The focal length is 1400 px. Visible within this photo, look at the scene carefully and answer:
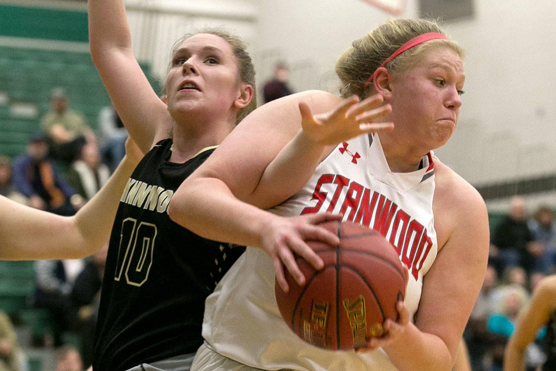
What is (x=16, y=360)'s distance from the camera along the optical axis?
47.2 ft

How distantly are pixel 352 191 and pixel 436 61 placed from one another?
47 centimetres

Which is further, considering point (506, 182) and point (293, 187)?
point (506, 182)

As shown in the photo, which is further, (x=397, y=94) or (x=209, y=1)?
(x=209, y=1)

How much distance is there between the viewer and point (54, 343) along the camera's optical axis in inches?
654

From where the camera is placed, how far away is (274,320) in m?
3.90

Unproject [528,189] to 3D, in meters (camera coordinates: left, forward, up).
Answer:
(-5.01, 28.07, -0.08)

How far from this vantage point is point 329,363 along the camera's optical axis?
12.9 feet

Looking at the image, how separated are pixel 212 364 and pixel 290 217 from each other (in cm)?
97

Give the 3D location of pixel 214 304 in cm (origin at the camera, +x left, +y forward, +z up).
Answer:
(19, 424, -36)

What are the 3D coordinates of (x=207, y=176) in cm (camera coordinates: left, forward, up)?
(18, 365, 2)

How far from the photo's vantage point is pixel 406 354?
12.4ft

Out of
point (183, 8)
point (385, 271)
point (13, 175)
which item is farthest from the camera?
point (183, 8)

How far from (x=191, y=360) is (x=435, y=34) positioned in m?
1.28

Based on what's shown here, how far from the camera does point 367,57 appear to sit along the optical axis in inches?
171

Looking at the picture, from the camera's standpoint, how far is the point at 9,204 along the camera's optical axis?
547 cm

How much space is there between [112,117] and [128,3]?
8.22m

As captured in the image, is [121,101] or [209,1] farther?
[209,1]

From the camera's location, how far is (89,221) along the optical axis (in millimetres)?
5661

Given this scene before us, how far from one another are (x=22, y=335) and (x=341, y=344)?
14277mm

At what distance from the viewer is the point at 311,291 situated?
10.6 ft

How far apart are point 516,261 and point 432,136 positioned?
62.4 feet

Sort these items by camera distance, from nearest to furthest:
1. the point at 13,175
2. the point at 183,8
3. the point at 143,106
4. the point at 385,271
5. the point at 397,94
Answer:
the point at 385,271, the point at 397,94, the point at 143,106, the point at 13,175, the point at 183,8
